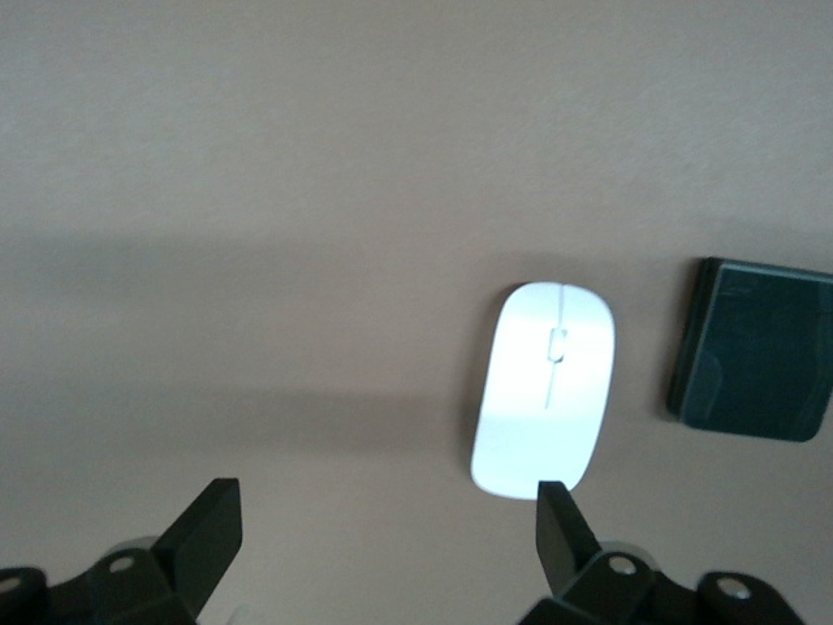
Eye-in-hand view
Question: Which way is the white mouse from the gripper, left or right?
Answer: right

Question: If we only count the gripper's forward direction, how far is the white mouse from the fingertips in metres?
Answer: 0.066

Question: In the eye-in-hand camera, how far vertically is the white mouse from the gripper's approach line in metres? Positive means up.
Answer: 0.036

